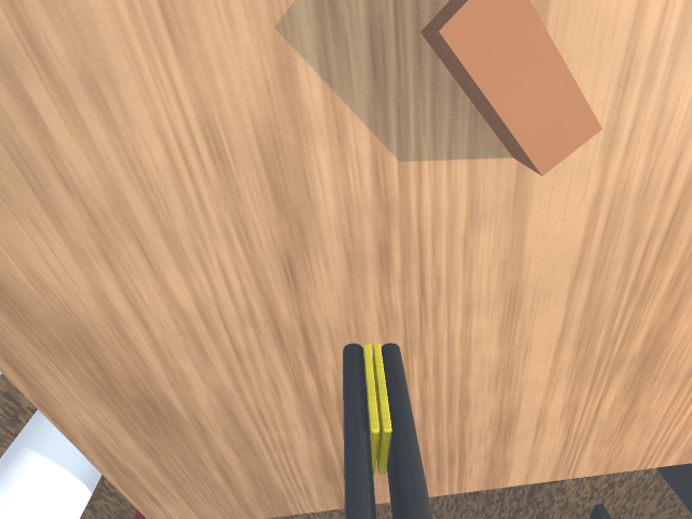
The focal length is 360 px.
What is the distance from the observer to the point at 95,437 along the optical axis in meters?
0.27

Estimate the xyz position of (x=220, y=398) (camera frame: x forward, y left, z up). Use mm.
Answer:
(252, 89, -98)

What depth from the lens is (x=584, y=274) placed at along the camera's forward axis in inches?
8.28

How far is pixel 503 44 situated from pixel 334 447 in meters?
0.29

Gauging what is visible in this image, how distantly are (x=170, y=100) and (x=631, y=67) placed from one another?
197mm

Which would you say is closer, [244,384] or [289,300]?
[289,300]

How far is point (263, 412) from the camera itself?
0.862 feet

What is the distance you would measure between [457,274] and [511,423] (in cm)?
16.4

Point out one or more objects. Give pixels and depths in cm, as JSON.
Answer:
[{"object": "block", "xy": [514, 78], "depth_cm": 12.7}]

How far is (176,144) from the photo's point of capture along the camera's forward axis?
0.16 m

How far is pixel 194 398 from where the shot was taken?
250 millimetres

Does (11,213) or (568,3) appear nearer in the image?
(568,3)

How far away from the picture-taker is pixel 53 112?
150 millimetres

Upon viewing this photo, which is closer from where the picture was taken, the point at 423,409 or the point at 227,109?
the point at 227,109

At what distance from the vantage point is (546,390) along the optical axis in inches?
10.51

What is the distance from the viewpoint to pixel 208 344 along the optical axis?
0.735ft

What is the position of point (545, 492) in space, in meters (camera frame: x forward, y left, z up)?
(2.131, -1.196, -1.397)

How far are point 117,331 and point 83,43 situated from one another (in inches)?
6.01
